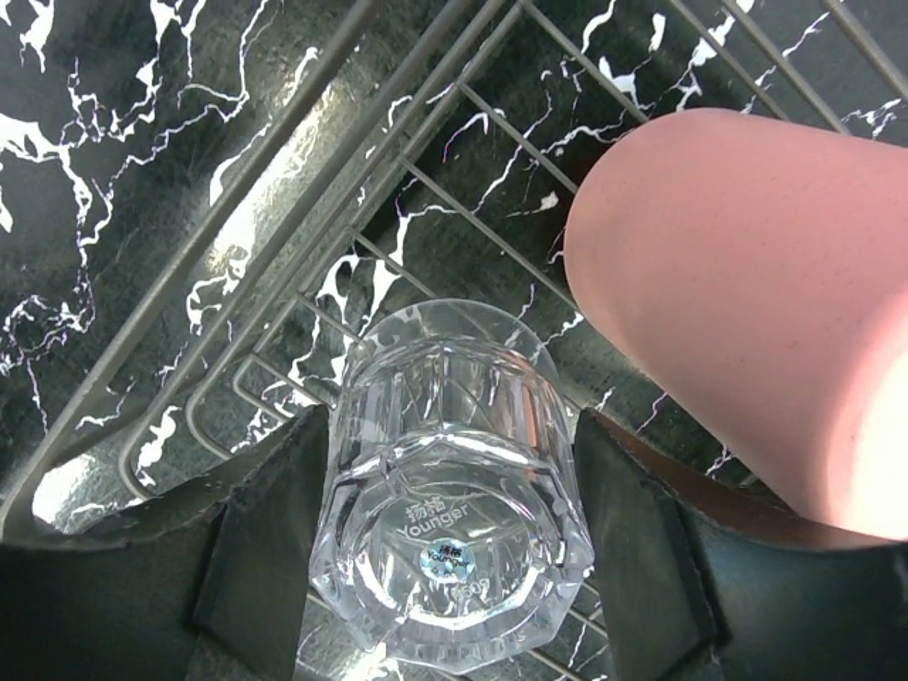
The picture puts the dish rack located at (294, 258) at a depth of 21.9 centimeters.
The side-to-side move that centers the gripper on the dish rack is 6.3 centimeters to the left.
